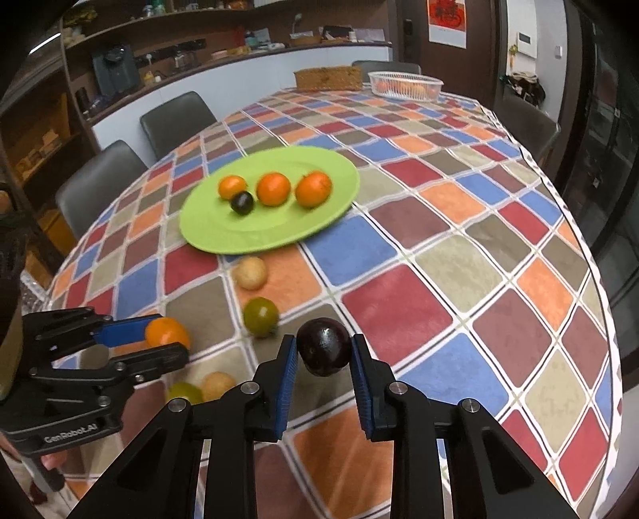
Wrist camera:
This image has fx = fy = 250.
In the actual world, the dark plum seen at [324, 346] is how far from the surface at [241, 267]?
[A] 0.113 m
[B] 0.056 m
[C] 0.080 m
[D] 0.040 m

[A] 0.113 m

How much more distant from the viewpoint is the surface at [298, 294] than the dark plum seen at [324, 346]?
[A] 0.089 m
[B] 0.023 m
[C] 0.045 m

[A] 0.089 m

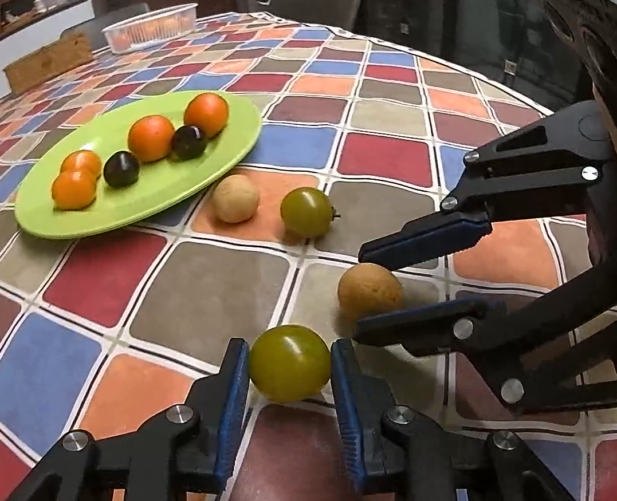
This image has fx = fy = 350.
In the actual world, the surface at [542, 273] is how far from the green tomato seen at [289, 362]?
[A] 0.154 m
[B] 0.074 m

[A] 0.154 m

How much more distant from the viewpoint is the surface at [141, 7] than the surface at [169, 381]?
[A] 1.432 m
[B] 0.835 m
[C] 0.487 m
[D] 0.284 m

[B] 0.835 m

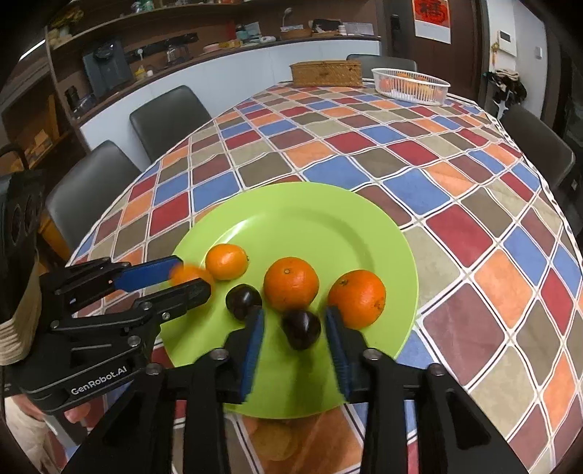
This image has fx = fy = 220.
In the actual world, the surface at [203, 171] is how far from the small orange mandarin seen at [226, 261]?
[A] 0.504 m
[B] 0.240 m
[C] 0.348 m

[B] 0.240 m

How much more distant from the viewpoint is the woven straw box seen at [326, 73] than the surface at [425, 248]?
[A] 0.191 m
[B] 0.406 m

[B] 0.406 m

